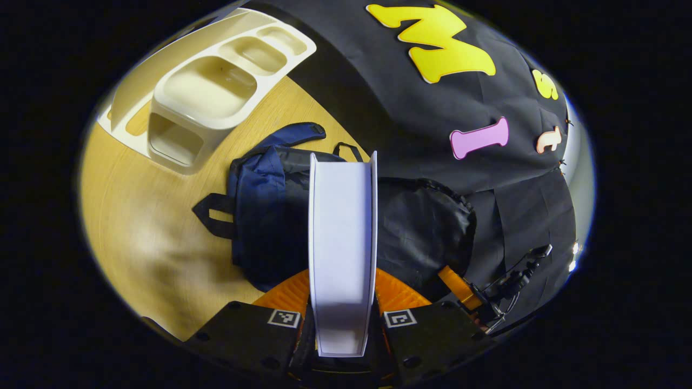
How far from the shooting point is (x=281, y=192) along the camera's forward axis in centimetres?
27.2

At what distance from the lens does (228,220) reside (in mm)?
197

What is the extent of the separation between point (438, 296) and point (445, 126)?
1.838ft

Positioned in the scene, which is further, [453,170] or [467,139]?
[453,170]

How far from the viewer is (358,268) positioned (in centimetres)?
9.8

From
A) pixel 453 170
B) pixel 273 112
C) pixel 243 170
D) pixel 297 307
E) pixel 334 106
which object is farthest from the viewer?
pixel 453 170

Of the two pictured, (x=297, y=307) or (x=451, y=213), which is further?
(x=451, y=213)

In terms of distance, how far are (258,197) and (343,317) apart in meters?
0.210

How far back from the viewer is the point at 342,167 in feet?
0.353

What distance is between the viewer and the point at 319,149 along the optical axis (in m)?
0.427

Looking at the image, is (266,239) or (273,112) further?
(273,112)

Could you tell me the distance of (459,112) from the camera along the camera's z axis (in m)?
0.394

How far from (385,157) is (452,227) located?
1.666ft

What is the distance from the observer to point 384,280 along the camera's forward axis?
115mm

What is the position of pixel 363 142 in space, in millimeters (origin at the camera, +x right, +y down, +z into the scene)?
(68, -231, 616)

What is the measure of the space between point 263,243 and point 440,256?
0.937 ft

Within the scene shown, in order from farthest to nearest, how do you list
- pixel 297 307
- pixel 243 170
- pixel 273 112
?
pixel 273 112 → pixel 243 170 → pixel 297 307

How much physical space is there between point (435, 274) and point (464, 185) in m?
0.693

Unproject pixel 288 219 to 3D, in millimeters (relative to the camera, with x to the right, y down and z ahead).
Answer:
(-92, 43, 269)

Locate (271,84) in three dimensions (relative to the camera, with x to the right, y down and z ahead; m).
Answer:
(-0.075, -0.130, 0.126)

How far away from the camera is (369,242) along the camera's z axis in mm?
101

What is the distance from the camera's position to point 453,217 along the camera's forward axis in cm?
23.2

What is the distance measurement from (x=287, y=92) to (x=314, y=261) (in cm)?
44.9
